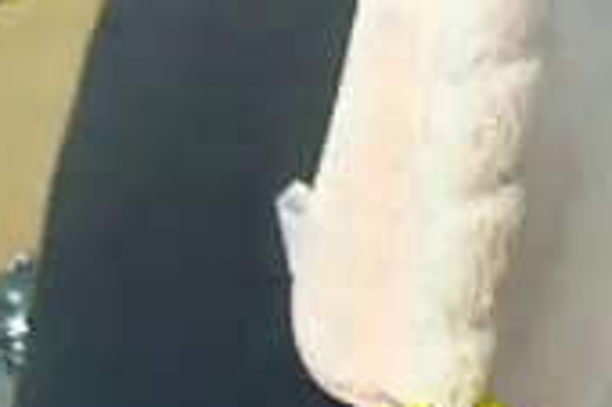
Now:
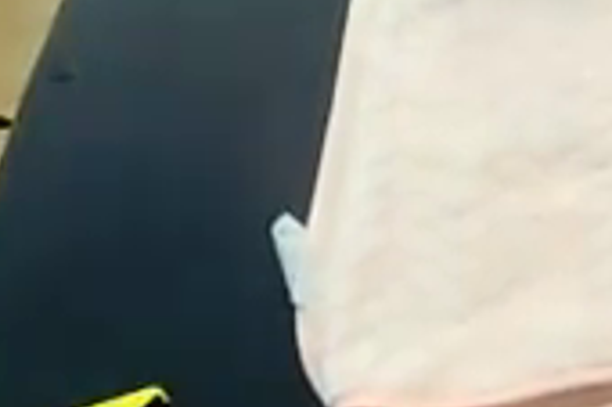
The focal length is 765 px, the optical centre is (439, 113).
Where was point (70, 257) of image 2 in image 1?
[125, 216]
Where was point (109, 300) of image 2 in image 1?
[155, 258]
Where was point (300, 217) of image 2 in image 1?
[309, 187]
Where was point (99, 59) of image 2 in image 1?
[149, 13]
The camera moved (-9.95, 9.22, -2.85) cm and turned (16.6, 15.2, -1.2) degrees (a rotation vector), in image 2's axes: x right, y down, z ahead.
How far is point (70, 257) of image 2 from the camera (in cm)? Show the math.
Same point in image 1: (125, 216)
Lens distortion: too large to triangulate
Depth ≈ 35.5 cm
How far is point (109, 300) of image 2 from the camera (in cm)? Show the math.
Same point in image 1: (155, 258)
Lens distortion: too large to triangulate
Depth ≈ 34.0 cm
